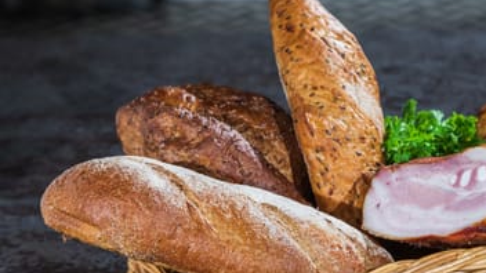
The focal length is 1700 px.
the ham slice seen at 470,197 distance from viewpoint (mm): 1159
